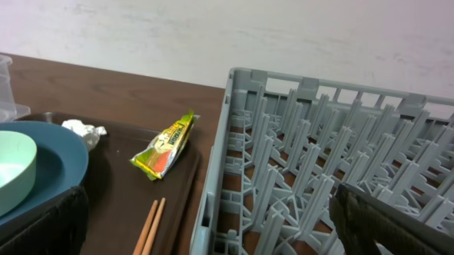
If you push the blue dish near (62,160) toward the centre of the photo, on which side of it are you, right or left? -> left
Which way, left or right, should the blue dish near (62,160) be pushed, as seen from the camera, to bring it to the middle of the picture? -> right
